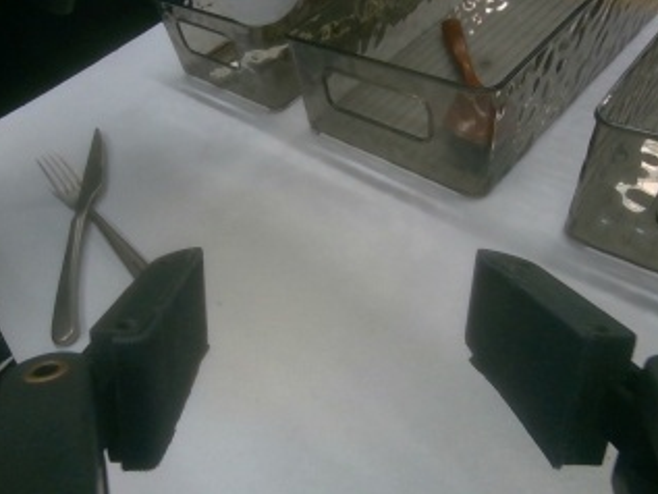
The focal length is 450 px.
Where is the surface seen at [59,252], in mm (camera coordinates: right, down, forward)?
(-200, 4, 320)

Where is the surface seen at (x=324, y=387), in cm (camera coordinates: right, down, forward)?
(-0.2, 6.9, 22.3)

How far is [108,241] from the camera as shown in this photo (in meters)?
0.31

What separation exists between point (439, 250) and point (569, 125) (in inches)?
5.19

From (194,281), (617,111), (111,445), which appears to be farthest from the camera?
(617,111)

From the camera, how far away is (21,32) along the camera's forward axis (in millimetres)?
873

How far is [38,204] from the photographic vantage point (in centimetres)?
36.0

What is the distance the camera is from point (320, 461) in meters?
0.20

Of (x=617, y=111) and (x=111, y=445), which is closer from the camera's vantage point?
(x=111, y=445)

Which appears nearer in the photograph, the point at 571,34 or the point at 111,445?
the point at 111,445

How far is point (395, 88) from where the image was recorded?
25.7 centimetres

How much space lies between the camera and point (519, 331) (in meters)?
0.08

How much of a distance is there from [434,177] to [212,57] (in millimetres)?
233

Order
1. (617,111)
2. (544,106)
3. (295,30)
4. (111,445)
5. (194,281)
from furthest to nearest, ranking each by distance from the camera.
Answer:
1. (295,30)
2. (544,106)
3. (617,111)
4. (194,281)
5. (111,445)

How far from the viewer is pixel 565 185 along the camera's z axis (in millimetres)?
275

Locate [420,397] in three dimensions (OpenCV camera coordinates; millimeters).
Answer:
(42, 70, 212)

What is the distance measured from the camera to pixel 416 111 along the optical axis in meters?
0.33

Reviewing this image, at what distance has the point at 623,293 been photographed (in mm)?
228

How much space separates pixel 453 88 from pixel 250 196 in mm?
154

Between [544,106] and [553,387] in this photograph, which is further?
[544,106]

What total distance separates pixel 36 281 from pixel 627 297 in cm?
35.9

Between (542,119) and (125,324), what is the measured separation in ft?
0.94

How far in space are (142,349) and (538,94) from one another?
265 millimetres
